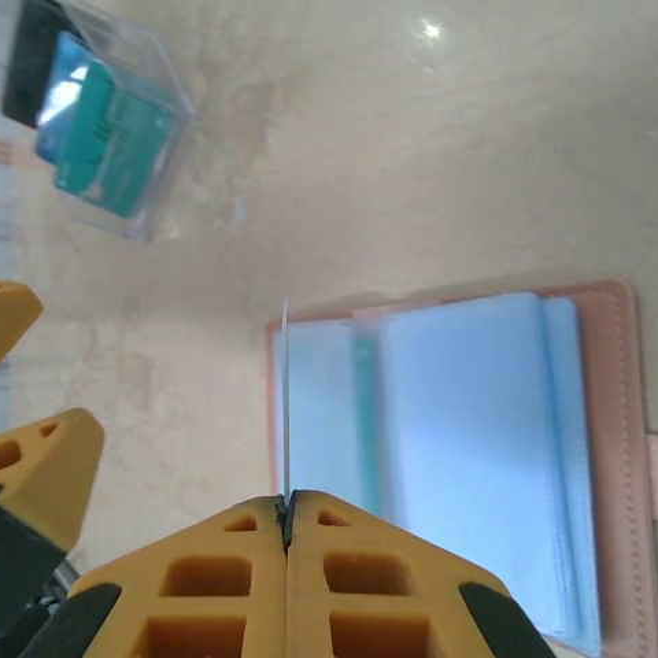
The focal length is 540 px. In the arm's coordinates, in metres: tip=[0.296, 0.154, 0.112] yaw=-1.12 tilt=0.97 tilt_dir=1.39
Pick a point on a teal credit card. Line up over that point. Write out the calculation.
Teal credit card: at (118, 137)
Where the gripper would land: (537, 454)
Gap right in the picture ≈ -0.253 m
Gap up in the picture ≈ 0.162 m
Picture right, in the arm's axes = (cos(yaw), sin(yaw)) = (cos(-1.12), sin(-1.12)) = (0.436, -0.900)
Picture up, in the arm's axes = (-sin(yaw), cos(yaw)) = (0.900, 0.436)
Move = gap right × picture right + gap up × picture up = -0.253 × (0.436, -0.900) + 0.162 × (0.900, 0.436) = (0.035, 0.298) m
Goal = tip + move = (0.296, 0.154) + (0.035, 0.298) = (0.331, 0.452) m
Distance to move = √(0.035² + 0.298²) = 0.300 m
Lined up to begin with (within 0.02 m)? 0.300 ≥ 0.02, so no
